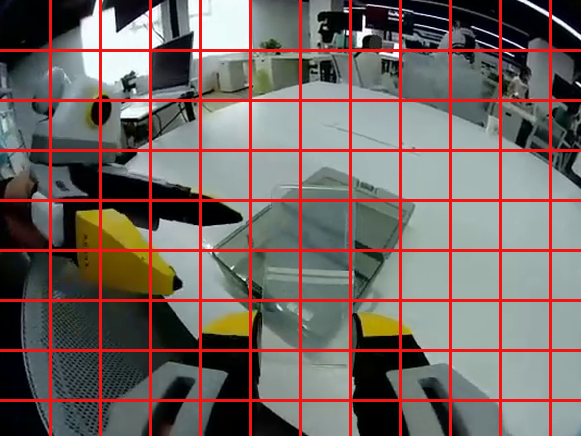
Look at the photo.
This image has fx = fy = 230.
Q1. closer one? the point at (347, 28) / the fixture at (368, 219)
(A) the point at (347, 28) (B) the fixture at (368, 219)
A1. B

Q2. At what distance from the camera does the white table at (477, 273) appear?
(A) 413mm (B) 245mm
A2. B

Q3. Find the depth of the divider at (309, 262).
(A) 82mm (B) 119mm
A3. B

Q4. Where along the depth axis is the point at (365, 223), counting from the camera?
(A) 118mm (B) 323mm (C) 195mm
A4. B

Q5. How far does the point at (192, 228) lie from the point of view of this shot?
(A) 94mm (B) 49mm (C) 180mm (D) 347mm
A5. D

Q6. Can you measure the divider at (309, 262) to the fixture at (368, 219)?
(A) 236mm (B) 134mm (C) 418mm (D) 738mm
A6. A

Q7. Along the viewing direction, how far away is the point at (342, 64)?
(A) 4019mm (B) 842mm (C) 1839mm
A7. C

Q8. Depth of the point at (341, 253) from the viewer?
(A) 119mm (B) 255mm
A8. A

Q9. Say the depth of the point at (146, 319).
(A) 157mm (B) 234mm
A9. B

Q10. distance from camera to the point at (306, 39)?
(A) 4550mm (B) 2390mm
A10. A

